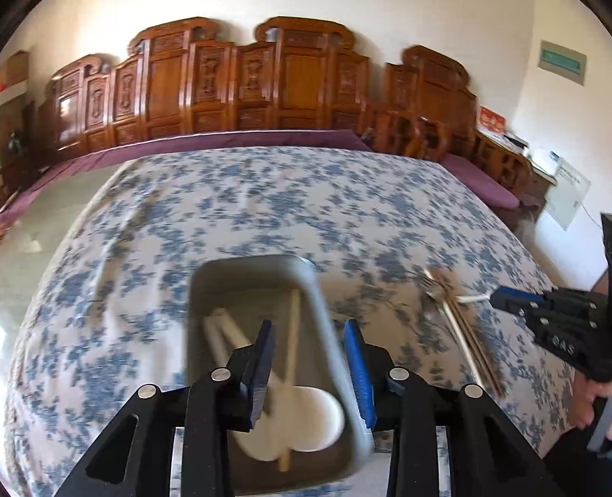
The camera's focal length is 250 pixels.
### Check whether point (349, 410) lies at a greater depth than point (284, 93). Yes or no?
No.

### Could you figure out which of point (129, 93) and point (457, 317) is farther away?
Point (129, 93).

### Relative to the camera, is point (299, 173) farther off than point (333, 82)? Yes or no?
No.

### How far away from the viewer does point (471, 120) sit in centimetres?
125.7cm.

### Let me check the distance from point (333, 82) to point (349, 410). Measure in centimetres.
136.6cm.

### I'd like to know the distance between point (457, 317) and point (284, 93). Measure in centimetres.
124.2cm.

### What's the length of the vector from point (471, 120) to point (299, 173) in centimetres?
150.7cm.

